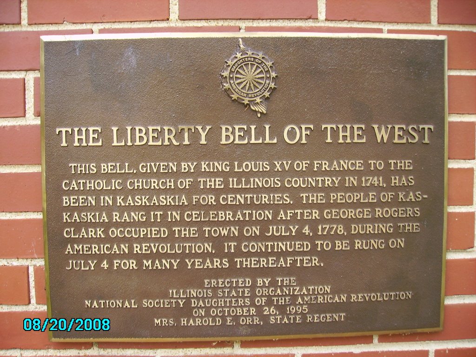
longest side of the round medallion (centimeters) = 10.8
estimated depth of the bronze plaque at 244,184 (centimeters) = 48.4
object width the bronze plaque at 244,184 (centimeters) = 56.4
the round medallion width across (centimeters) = 7.5
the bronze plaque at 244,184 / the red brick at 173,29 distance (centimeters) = 24.3
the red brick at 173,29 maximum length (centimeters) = 20.0
